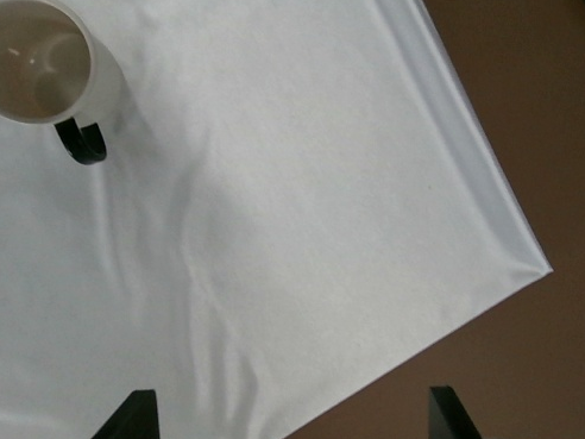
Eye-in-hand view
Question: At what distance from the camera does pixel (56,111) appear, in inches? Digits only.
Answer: 17.1

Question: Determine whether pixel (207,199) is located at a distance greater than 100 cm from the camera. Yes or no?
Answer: no

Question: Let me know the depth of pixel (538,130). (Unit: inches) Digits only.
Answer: 18.8

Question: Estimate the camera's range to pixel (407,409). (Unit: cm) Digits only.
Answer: 49.4

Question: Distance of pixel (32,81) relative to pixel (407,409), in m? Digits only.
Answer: 0.495

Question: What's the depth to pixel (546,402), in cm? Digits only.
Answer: 50.9

